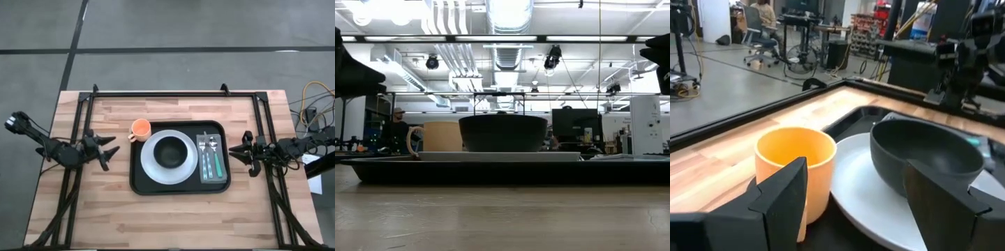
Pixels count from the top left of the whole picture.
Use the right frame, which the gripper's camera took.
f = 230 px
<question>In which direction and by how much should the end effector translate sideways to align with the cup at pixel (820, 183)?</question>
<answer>Left 2.5 cm.</answer>
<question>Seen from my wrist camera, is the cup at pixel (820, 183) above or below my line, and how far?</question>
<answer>Down 7.4 cm.</answer>
